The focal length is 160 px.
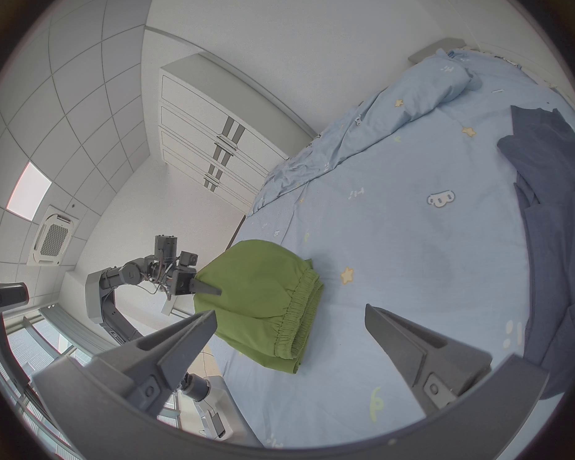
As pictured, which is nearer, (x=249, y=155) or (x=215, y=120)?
(x=215, y=120)

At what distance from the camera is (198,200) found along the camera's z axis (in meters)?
3.318

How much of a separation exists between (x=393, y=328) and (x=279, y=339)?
0.246 m

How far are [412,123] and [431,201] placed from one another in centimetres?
33.5

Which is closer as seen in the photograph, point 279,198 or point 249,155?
point 279,198

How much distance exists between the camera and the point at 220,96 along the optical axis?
108.6 centimetres

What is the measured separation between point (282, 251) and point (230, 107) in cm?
141.6

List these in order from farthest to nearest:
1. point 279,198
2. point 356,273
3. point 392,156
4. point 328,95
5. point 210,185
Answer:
point 210,185 → point 328,95 → point 279,198 → point 392,156 → point 356,273

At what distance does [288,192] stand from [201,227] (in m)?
3.053

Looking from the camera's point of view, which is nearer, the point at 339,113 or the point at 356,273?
the point at 356,273

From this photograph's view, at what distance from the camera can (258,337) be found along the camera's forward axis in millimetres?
252

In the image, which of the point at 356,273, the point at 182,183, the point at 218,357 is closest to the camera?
the point at 356,273

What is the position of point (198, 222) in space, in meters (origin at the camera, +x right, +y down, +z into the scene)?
(-1.964, -0.180, 3.275)

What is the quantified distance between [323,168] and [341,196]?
25.0cm

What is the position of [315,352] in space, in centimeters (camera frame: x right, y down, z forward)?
(5.3, 23.5, 26.0)

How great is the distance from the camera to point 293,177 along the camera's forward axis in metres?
0.875

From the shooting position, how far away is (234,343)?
0.276 meters

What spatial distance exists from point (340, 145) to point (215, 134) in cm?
136.1

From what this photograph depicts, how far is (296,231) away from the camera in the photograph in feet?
1.921

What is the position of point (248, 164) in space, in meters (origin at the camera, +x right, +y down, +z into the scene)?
(-0.419, -0.703, 1.638)

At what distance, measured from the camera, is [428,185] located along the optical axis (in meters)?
0.254

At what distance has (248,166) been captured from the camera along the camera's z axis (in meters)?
1.664

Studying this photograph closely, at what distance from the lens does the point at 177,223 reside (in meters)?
3.063
